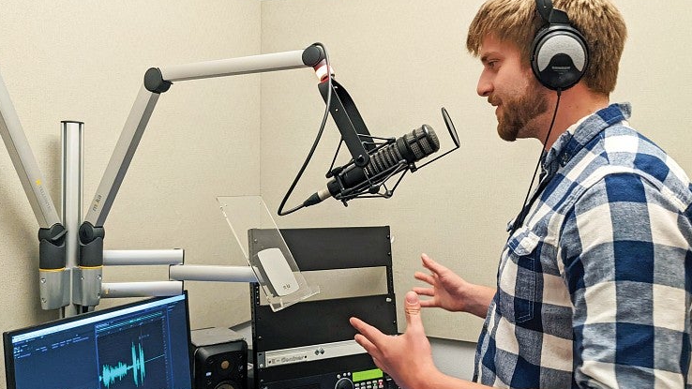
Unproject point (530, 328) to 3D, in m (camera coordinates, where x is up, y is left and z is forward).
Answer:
(-0.21, -0.28, 0.83)

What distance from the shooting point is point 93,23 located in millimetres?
1400

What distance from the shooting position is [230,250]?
6.28 feet

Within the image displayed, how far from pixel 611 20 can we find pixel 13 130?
110 cm

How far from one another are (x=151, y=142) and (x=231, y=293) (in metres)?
0.63

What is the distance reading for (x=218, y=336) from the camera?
1.47 m

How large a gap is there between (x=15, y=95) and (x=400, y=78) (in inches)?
44.8

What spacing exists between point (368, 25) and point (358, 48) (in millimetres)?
84

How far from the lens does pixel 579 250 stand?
0.71 meters

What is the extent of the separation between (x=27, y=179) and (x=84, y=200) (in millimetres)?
288

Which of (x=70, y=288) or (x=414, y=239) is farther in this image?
(x=414, y=239)

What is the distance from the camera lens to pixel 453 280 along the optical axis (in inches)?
48.5

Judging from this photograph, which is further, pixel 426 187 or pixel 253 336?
pixel 426 187

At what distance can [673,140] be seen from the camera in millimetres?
1520

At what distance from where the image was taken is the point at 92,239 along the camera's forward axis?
1189 mm

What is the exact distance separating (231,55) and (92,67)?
0.61 meters

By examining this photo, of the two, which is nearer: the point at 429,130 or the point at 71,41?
the point at 429,130

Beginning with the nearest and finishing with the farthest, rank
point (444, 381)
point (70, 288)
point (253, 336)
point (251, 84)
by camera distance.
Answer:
point (444, 381), point (70, 288), point (253, 336), point (251, 84)

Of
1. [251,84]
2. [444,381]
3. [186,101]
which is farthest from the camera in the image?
[251,84]

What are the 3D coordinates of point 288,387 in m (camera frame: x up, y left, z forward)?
(-0.51, 0.15, 1.44)

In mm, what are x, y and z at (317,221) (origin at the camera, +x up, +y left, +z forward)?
(-100, 105, 2005)

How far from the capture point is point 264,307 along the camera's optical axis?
1.47m

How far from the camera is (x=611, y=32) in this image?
871 mm
